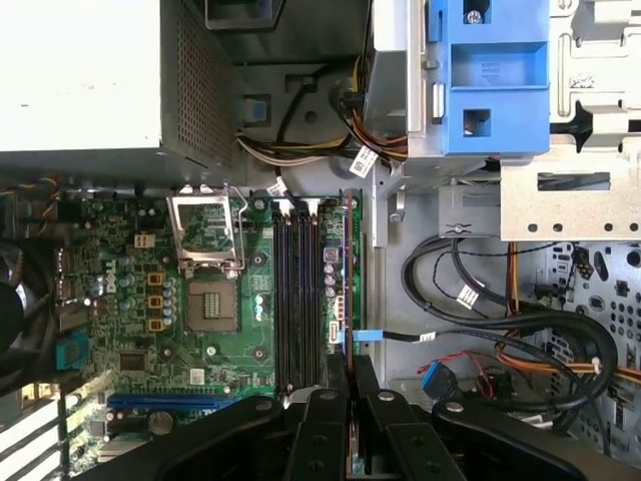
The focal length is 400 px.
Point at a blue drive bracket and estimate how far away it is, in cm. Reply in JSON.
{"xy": [493, 74], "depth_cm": 15.8}
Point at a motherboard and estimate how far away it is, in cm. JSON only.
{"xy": [187, 335], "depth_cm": 32.0}
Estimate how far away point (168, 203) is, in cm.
29.1
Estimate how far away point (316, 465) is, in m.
0.078
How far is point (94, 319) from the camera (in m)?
0.323
